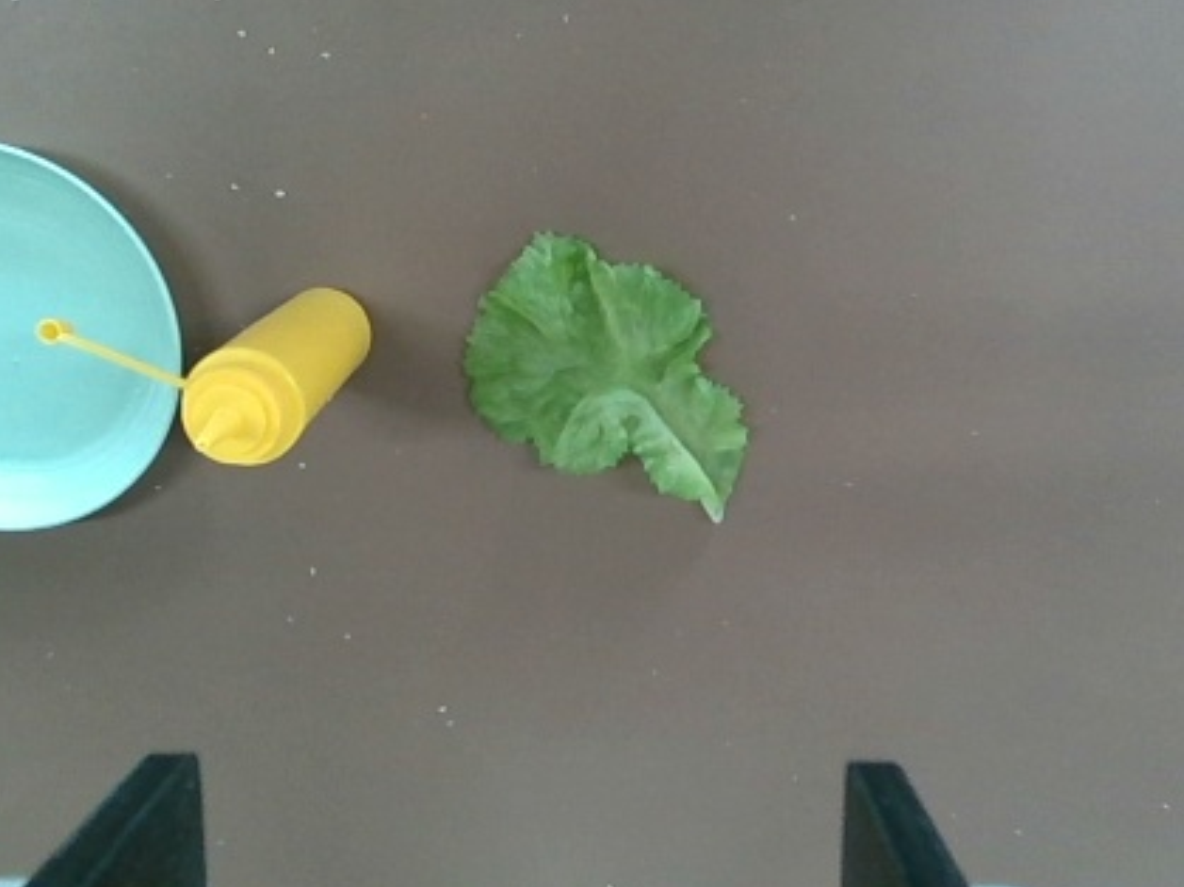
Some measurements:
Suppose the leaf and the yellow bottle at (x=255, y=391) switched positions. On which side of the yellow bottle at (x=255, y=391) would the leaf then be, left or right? left
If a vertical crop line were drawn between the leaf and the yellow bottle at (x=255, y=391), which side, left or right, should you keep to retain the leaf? right
